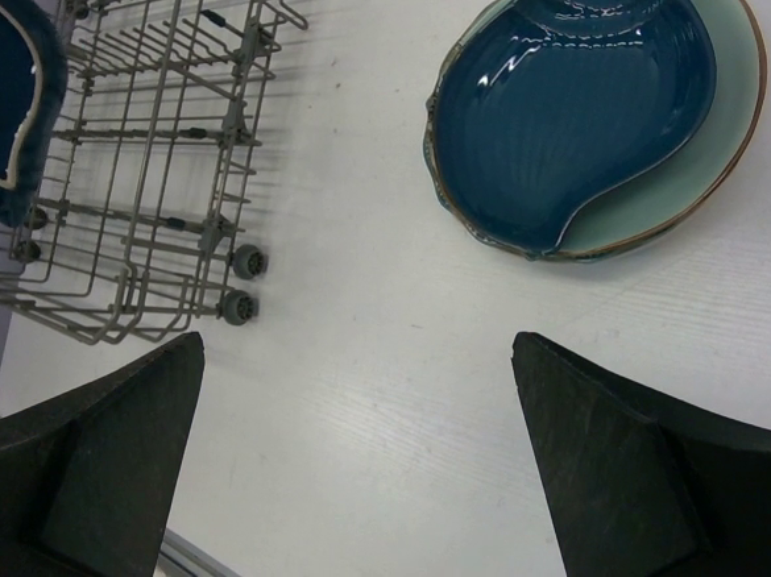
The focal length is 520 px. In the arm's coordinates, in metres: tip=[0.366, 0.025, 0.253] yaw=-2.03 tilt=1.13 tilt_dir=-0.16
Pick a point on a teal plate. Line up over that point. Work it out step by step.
Teal plate: at (647, 207)
Going straight down, the gripper lands at: (557, 359)
Gap right in the image ≈ 0.071 m
Gap up in the image ≈ 0.083 m
Image right, in the arm's axes = (cos(yaw), sin(yaw)) = (cos(-2.03), sin(-2.03)) = (-0.443, -0.896)
Image up, in the arm's axes = (-sin(yaw), cos(yaw)) = (0.896, -0.443)
Move = gap right · image right + gap up · image up = 0.071 · (-0.443, -0.896) + 0.083 · (0.896, -0.443) = (0.043, -0.100) m
New position = tip + move = (0.366, 0.025) + (0.043, -0.100) = (0.409, -0.075) m
Length of the move = √(0.043² + (-0.100)²) = 0.109 m
Lined up already (within 0.02 m)? 0.109 ≥ 0.02, so no
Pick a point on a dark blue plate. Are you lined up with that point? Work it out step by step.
Dark blue plate: at (585, 83)
Going straight down, the gripper lands at: (557, 359)
Gap right in the image ≈ 0.048 m
Gap up in the image ≈ 0.158 m
Image right, in the arm's axes = (cos(yaw), sin(yaw)) = (cos(-2.03), sin(-2.03)) = (-0.443, -0.896)
Image up, in the arm's axes = (-sin(yaw), cos(yaw)) = (0.896, -0.443)
Move = gap right · image right + gap up · image up = 0.048 · (-0.443, -0.896) + 0.158 · (0.896, -0.443) = (0.120, -0.113) m
New position = tip + move = (0.366, 0.025) + (0.120, -0.113) = (0.486, -0.088) m
Length of the move = √(0.120² + (-0.113)²) = 0.165 m
Lined up (within 0.02 m)? 0.165 ≥ 0.02, so no
